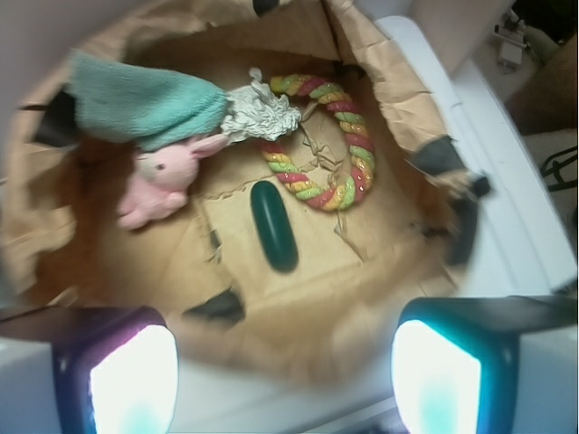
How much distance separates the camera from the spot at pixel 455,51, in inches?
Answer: 9.1in
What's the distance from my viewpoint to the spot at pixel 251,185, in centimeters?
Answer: 25.0cm
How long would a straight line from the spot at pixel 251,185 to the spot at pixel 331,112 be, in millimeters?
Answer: 91mm
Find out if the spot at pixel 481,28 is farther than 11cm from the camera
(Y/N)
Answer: Y
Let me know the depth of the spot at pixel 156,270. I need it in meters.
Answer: 0.236m
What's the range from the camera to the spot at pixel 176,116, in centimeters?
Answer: 19.6cm
